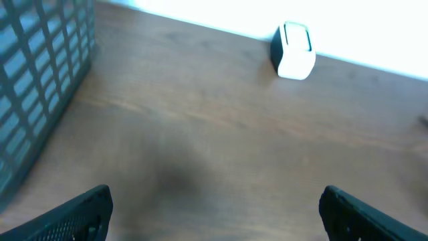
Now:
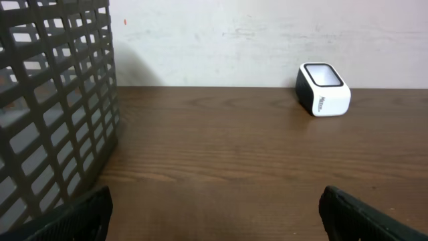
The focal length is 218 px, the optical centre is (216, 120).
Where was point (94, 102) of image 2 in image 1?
[72, 26]
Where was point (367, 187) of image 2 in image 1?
[297, 142]
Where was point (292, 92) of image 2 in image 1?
[267, 46]
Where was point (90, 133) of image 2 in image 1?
[68, 57]
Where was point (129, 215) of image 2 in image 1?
[102, 135]
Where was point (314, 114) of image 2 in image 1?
[279, 74]
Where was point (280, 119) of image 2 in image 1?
[248, 71]
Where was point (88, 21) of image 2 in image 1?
out of view
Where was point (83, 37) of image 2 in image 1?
out of view
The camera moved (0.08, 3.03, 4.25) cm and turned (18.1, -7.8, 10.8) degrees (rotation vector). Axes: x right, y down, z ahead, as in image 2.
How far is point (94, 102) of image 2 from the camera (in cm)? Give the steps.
Match in image 1: (72, 26)
Lens distortion: small
Without the rotation = (72, 26) rotated by (-18.1, 7.8, -10.8) degrees = (111, 125)
Shift in y = 125 - 102 = 23 px
Pixels from centre = 125 - 120 = 5 px
Depth = (focal length · move down - pixels from centre · move ahead) / shift = (218 · 3.03 - 5 · 4.25) / 23 = (660.54 - 21.25) / 23 = 639.29 / 23 = 27.8 cm
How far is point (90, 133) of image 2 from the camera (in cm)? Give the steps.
Match in image 1: (68, 57)
Lens distortion: small
Without the rotation = (68, 57) rotated by (-18.1, 7.8, -10.8) degrees = (108, 153)
Shift in y = 153 - 133 = 20 px
Pixels from centre = 153 - 120 = 33 px
Depth = (focal length · move down - pixels from centre · move ahead) / shift = (218 · 3.03 - 33 · 4.25) / 20 = (660.54 - 140.25) / 20 = 520.29 / 20 = 26.0 cm
